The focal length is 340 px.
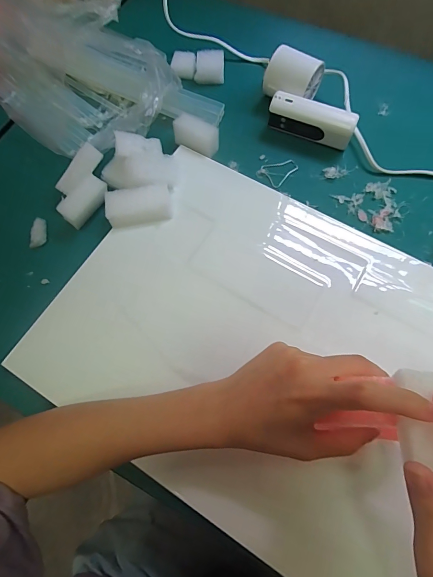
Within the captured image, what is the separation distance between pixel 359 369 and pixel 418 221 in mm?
227

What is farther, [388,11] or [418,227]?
[388,11]

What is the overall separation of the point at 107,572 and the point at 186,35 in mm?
658

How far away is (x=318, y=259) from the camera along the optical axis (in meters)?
0.340

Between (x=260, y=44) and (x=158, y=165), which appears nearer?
(x=158, y=165)

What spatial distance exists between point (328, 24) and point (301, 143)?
1.152 ft

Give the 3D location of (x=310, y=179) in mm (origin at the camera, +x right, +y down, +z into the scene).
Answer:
(107, -123, 383)

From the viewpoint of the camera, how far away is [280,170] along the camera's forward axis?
38.8 centimetres

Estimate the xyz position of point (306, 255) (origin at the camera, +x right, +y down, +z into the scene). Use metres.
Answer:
(0.091, -0.033, 0.341)

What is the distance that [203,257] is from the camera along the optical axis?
0.348 meters

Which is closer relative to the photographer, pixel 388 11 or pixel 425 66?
pixel 425 66

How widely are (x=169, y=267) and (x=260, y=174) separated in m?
0.153

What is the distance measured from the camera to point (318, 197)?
14.76 inches

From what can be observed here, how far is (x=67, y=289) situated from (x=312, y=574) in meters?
0.316

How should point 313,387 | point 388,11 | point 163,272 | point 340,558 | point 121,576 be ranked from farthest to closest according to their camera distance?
point 388,11, point 121,576, point 163,272, point 340,558, point 313,387

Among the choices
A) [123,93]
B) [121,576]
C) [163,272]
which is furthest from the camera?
[123,93]

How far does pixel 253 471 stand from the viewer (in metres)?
0.277

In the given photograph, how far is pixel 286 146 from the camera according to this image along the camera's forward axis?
39.9 cm

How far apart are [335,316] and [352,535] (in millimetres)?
175

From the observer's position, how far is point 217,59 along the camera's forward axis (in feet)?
1.423

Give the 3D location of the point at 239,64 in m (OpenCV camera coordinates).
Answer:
(0.030, -0.292, 0.440)

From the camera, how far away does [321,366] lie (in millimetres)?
208

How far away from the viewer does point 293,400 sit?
20.1 cm
